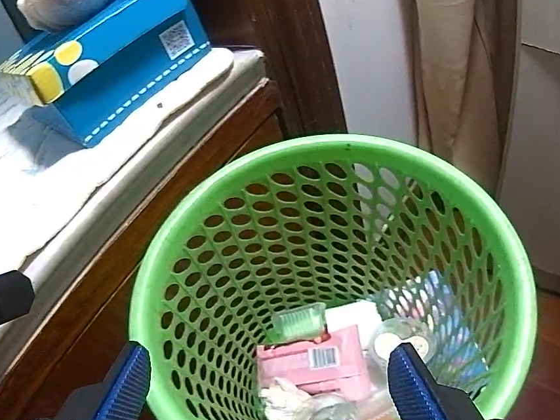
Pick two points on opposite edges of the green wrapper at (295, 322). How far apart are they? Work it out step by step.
Physical size ~ 5.7 cm
Opposite edges: (271, 326), (325, 319)
Size in pixels = sqrt((325 - 271)**2 + (326 - 319)**2) = 54 px
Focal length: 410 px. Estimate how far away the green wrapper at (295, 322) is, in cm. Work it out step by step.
Distance = focal length * physical size / size in pixels = 410 * 5.7 / 54 = 43.3 cm
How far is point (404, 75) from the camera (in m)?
0.654
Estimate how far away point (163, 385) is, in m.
0.230
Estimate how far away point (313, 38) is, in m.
0.376
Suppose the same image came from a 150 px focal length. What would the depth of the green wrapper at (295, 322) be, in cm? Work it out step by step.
Distance = focal length * physical size / size in pixels = 150 * 5.7 / 54 = 15.8 cm
